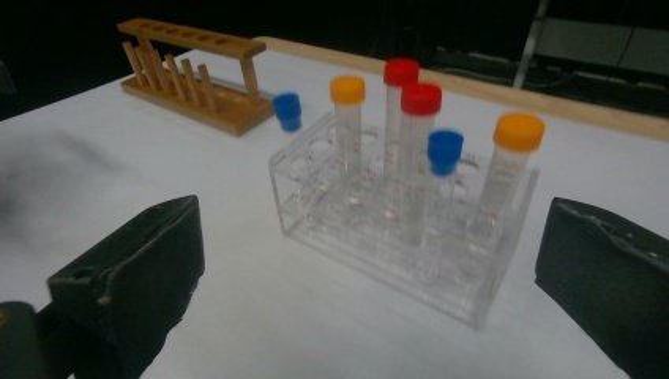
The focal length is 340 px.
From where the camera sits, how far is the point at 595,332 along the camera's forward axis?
0.234 ft

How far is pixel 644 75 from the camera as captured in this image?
5.405 feet

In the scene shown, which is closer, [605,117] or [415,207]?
[415,207]

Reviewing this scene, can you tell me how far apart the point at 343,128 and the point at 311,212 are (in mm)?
83

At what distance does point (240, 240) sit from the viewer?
0.27 metres

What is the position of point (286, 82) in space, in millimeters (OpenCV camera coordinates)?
(-69, -153, 495)

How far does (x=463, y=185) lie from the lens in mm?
206

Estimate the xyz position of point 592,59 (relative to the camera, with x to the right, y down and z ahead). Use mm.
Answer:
(1063, -533, 1399)

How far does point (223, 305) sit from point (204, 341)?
0.03m

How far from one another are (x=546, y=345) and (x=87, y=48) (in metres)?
0.99

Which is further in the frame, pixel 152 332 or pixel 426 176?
pixel 426 176

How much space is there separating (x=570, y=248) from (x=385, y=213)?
0.12 meters

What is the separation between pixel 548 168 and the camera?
32.3 cm

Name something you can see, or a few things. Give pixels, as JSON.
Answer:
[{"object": "clear rack", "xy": [464, 291]}]

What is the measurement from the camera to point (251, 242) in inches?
10.64

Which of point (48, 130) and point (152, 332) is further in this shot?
point (48, 130)

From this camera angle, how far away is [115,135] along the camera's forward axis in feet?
1.33

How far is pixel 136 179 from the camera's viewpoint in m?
0.34
